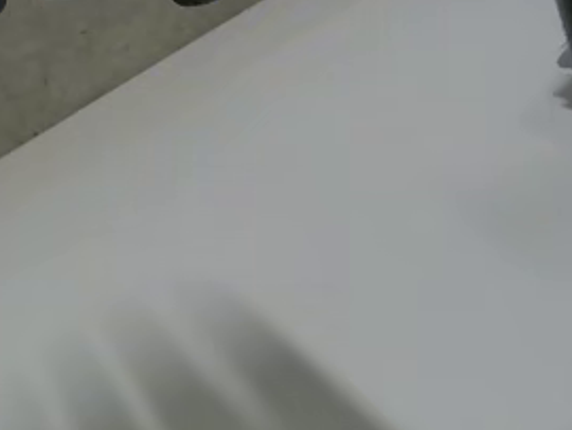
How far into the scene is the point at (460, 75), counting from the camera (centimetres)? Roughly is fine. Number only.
38
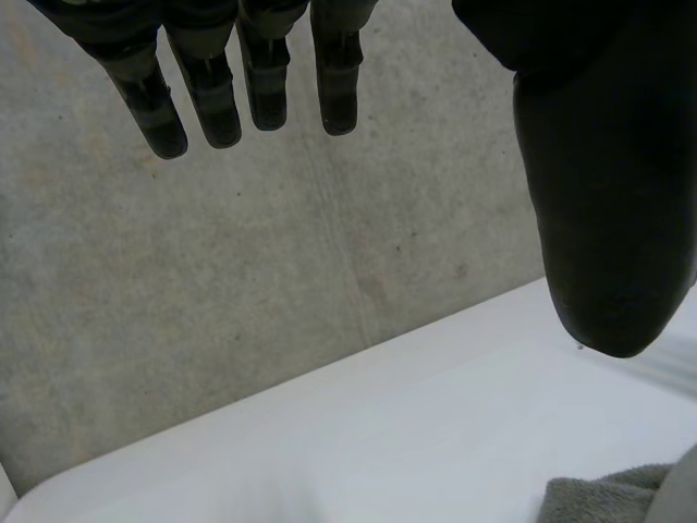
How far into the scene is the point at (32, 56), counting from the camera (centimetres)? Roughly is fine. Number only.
57
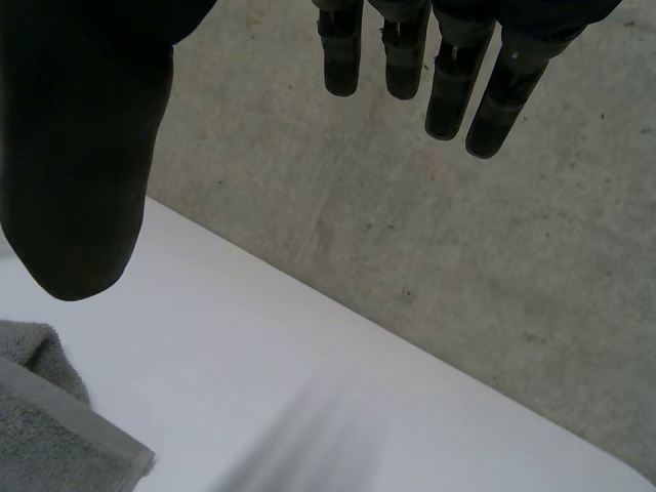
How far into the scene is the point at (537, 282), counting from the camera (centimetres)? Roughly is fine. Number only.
63
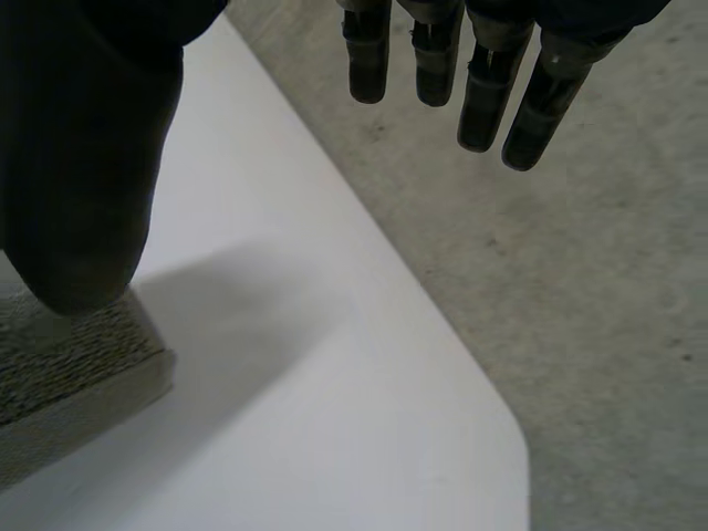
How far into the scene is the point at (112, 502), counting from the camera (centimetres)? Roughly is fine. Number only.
16
